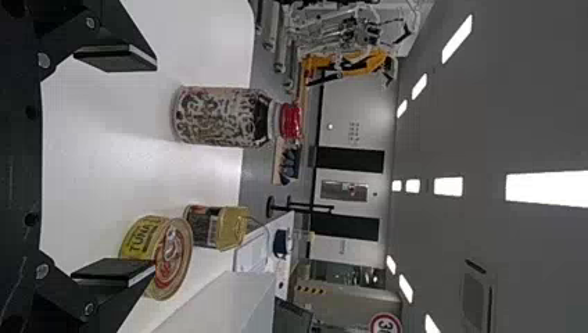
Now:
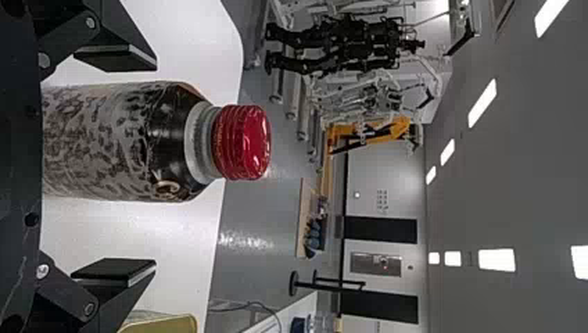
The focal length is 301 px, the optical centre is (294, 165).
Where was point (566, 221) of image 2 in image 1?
[508, 154]
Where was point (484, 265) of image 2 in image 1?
[438, 191]
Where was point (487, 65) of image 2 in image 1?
[466, 1]
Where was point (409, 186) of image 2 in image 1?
[380, 119]
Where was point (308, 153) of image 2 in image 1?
[285, 85]
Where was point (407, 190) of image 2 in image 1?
[377, 123]
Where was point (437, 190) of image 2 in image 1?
[406, 124]
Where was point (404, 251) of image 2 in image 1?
[370, 180]
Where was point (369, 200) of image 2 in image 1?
[341, 132]
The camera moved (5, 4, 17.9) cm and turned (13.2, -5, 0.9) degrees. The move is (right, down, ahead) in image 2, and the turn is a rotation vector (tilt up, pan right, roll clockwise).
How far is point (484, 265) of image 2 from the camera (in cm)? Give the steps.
In image 1: (438, 191)
Lens distortion: small
Corrected for the turn = (438, 191) rotated by (-13.2, 5, -0.9) degrees = (481, 264)
Disparity in x = 481 − 484 = -3 px, too small to triangulate
Depth ≈ 474.4 cm
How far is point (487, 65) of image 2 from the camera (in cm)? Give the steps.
In image 1: (466, 1)
Lens distortion: small
Corrected for the turn = (466, 1) rotated by (-13.2, 5, -0.9) degrees = (482, 74)
Disparity in y = 74 − 65 = 9 px, too small to triangulate
Depth ≈ 492.4 cm
